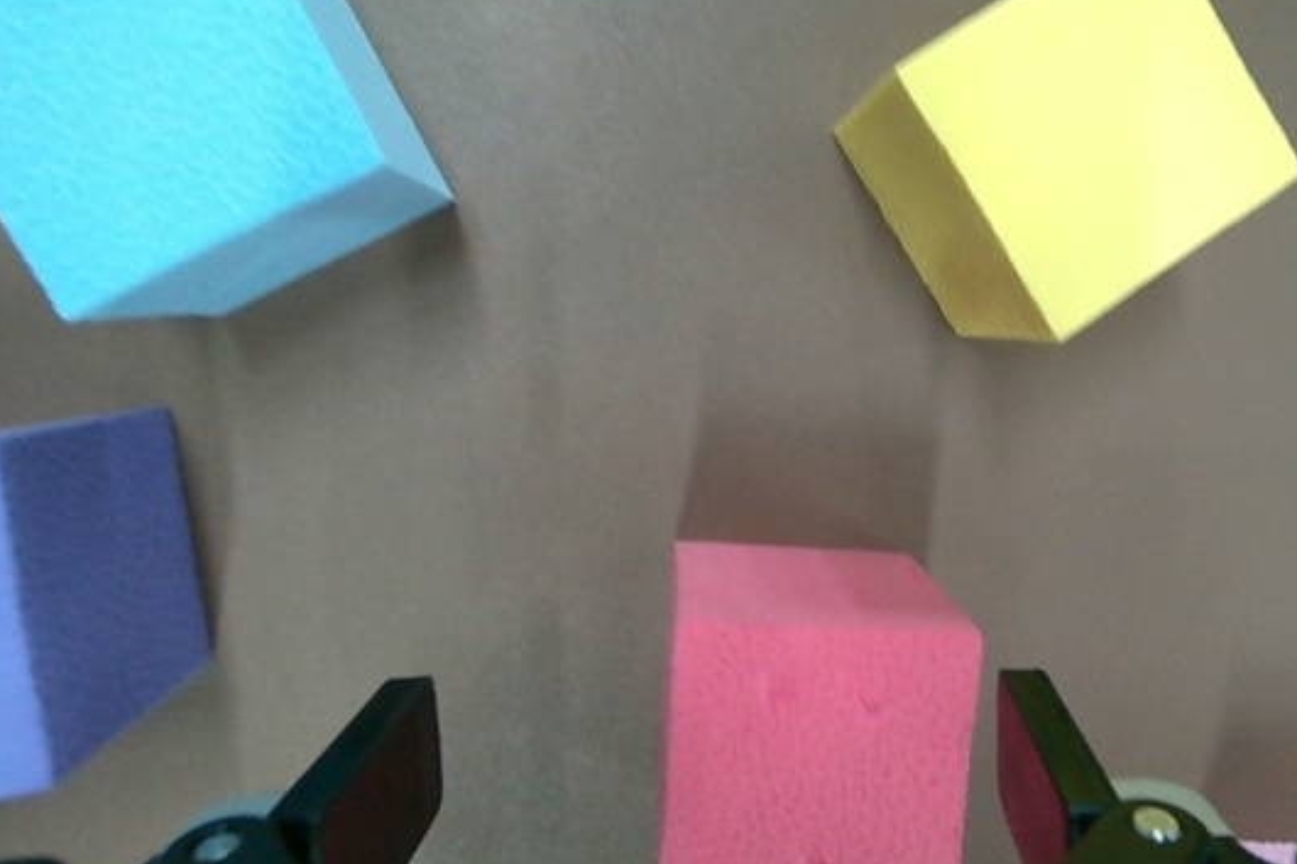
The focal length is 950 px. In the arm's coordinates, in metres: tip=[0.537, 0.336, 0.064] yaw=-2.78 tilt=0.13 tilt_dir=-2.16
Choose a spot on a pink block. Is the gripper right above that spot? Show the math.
Pink block: at (828, 669)
Going straight down, the gripper lands at: (715, 661)
Error right in the image ≈ 0.021 m
Error up in the image ≈ -0.003 m
Image right, in the arm's axes = (cos(yaw), sin(yaw)) = (cos(-2.78), sin(-2.78)) = (-0.935, -0.354)
Image up, in the arm's axes = (-sin(yaw), cos(yaw)) = (0.354, -0.935)
Move = error right · image right + error up · image up = 0.021 · (-0.935, -0.354) + (-0.003) · (0.354, -0.935) = (-0.021, -0.005) m
Target = tip + move = (0.537, 0.336) + (-0.021, -0.005) = (0.516, 0.331) m
Distance to move = √((-0.021)² + (-0.005)²) = 0.022 m
Lined up (within 0.02 m)? 0.022 ≥ 0.02, so no
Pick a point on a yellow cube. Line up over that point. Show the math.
Yellow cube: at (1082, 133)
Going straight down, the gripper lands at: (715, 661)
Error right in the image ≈ 0.070 m
Error up in the image ≈ 0.098 m
Image right, in the arm's axes = (cos(yaw), sin(yaw)) = (cos(-2.78), sin(-2.78)) = (-0.935, -0.354)
Image up, in the arm's axes = (-sin(yaw), cos(yaw)) = (0.354, -0.935)
Move = error right · image right + error up · image up = 0.070 · (-0.935, -0.354) + 0.098 · (0.354, -0.935) = (-0.031, -0.116) m
Target = tip + move = (0.537, 0.336) + (-0.031, -0.116) = (0.506, 0.220) m
Distance to move = √((-0.031)² + (-0.116)²) = 0.120 m
Lined up already (within 0.02 m)? 0.120 ≥ 0.02, so no
